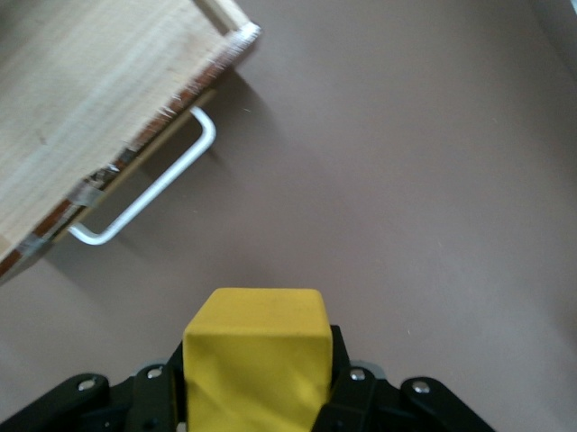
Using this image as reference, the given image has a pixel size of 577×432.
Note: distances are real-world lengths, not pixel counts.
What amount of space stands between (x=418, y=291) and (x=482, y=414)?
259mm

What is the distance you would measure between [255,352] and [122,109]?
0.303 m

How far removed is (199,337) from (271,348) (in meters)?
0.024

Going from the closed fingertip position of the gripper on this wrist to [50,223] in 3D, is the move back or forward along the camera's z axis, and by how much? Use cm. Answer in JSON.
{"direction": "forward", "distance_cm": 12.2}

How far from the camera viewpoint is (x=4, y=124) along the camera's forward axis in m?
0.323

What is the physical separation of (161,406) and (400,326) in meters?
0.499

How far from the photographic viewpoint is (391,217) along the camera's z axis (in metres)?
0.502

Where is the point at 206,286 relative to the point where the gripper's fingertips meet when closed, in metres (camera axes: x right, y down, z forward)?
(-0.109, 0.040, 0.336)

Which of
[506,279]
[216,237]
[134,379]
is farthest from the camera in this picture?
[506,279]

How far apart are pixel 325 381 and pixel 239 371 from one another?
0.093ft

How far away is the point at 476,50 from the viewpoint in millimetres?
467

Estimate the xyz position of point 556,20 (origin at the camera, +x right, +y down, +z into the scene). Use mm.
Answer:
(355, -263, 463)

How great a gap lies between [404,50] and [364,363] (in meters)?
0.459

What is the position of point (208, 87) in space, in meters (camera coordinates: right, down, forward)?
(-0.069, -0.109, 0.293)

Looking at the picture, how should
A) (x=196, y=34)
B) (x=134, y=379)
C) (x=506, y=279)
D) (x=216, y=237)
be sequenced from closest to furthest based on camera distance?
(x=134, y=379) < (x=196, y=34) < (x=216, y=237) < (x=506, y=279)

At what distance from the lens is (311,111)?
18.30 inches

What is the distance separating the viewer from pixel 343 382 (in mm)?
111

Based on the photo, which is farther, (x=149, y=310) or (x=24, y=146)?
(x=149, y=310)

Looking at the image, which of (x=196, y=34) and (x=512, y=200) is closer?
(x=196, y=34)

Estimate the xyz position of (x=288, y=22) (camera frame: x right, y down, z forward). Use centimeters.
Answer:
(-0.2, -24.9, 44.1)

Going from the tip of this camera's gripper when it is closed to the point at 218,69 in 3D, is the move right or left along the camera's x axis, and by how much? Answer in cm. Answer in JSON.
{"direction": "left", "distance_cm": 4.6}

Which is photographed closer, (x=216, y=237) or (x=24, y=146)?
(x=24, y=146)

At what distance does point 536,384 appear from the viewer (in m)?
0.577

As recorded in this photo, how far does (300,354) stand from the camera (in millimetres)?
114

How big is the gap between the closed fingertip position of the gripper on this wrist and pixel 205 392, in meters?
0.051

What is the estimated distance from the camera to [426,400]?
0.100 meters

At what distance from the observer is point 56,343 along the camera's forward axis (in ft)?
1.633
